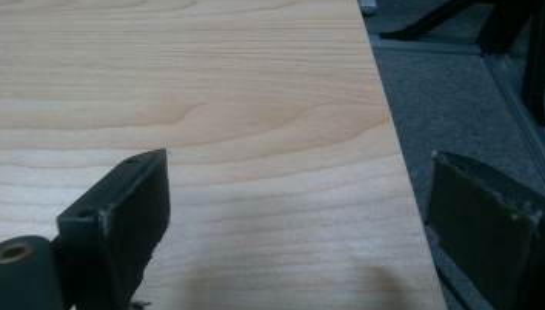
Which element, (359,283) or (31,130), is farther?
(31,130)

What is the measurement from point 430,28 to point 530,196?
4.318ft

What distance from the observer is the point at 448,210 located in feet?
0.281

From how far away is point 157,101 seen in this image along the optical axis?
0.163m

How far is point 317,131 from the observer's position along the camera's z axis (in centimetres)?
15.4

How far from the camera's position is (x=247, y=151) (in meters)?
0.146

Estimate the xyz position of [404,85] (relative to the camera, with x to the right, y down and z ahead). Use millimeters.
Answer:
(447, -236, 1145)

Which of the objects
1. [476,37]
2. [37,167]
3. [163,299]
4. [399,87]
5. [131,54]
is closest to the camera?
[163,299]

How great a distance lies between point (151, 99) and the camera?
16.4 cm

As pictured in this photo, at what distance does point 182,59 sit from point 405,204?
5.32 inches

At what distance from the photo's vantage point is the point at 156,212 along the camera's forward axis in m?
0.086

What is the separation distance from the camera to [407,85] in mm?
1145

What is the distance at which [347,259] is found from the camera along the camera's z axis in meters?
0.118

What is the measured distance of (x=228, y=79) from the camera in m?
0.175

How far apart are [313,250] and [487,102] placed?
1224mm

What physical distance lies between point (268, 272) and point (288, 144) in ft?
0.189

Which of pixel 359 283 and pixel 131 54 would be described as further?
pixel 131 54

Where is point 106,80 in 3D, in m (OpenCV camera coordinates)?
(-0.086, -0.038, 0.171)

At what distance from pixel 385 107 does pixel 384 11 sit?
1.350 meters

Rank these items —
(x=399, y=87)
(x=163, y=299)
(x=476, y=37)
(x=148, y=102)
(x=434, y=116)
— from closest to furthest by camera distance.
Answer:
(x=163, y=299)
(x=148, y=102)
(x=434, y=116)
(x=399, y=87)
(x=476, y=37)

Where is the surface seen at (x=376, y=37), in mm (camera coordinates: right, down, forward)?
(405, -456, 1310)

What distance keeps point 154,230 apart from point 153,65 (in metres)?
0.121

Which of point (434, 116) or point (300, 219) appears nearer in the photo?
point (300, 219)
